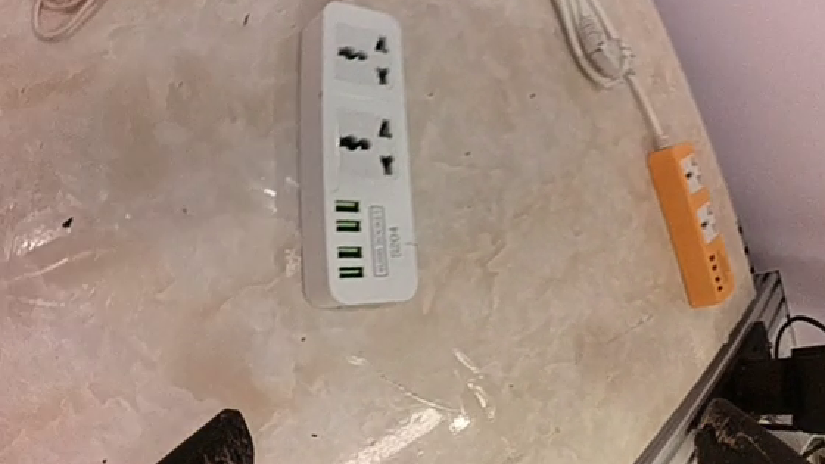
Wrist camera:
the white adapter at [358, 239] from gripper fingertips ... 15.8 cm
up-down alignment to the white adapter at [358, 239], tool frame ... down by 4.3 cm
